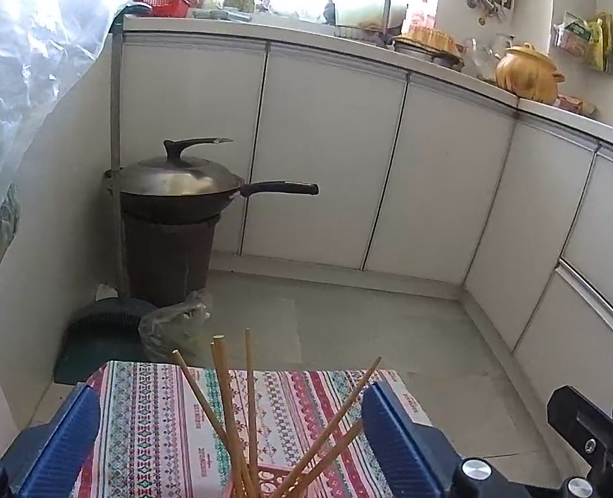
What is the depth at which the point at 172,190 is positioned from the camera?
2.697 ft

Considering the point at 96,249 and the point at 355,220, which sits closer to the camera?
the point at 96,249

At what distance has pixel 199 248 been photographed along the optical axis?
97.3 cm

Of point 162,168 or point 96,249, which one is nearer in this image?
point 162,168

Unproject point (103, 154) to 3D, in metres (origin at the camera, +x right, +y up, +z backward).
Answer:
(-0.536, 0.268, -0.965)

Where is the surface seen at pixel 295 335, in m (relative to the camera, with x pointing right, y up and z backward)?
(-0.028, -0.239, -1.102)

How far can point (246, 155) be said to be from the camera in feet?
3.674

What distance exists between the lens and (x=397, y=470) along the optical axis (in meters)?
0.094

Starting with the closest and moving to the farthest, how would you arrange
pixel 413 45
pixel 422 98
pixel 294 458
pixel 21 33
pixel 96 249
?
1. pixel 21 33
2. pixel 294 458
3. pixel 96 249
4. pixel 422 98
5. pixel 413 45

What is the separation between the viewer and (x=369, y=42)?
137.0 centimetres

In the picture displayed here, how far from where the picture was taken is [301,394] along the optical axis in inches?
21.06

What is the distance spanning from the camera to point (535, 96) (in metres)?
1.043

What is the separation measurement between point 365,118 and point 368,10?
56.7cm

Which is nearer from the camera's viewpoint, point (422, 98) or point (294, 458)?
point (294, 458)

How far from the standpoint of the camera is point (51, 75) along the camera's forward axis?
6.88 inches

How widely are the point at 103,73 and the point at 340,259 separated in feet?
2.982

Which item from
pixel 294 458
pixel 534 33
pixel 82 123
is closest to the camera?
pixel 294 458

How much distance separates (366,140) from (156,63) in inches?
24.83

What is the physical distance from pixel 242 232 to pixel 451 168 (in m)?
0.696

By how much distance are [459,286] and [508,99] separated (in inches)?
27.09

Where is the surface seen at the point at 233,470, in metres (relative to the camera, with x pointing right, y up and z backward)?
(-0.057, -0.188, -0.301)

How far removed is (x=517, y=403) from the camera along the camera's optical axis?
100.9 cm

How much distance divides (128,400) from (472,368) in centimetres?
101.3
